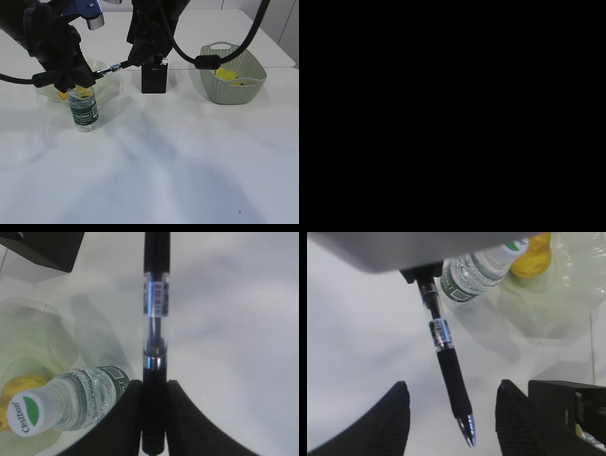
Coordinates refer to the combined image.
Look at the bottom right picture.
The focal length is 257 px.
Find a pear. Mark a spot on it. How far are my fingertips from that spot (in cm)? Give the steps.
Where the fingertips would meet: pixel (452, 387), depth ≈ 12.1 cm
Pear: pixel (533, 260), depth ≈ 38.0 cm
Forward = object depth - fingertip depth = 38.0 - 12.1 = 25.9 cm
Right of the fingertips ≈ 11.7 cm
Down from the fingertips ≈ -13.3 cm
Straight-line distance = √(forward² + right² + down²) = √(25.9² + 11.7² + (-13.3)²) = 31.4 cm
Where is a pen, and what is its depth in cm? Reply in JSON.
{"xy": [448, 359], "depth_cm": 16.4}
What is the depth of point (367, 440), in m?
0.071
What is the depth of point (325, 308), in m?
0.344
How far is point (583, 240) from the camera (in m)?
0.440
